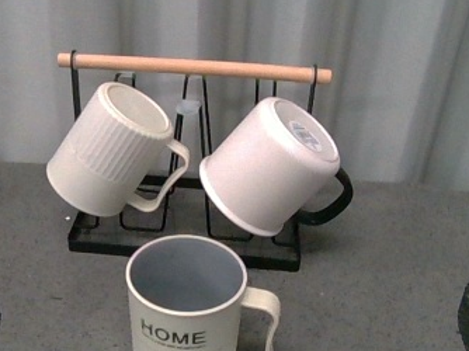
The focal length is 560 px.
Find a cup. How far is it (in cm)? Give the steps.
Location: (186, 336)
Opposite edges: (131, 324), (276, 310)
Apparent size = √((276 − 131)² + (324 − 310)²) = 146 px
Actual size ≈ 9.9 cm
Distance = focal length × actual size / apparent size = 560 × 9.9 / 146 = 38.0 cm
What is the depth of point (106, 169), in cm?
47.8
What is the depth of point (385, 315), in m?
0.486
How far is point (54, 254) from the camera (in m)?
0.550
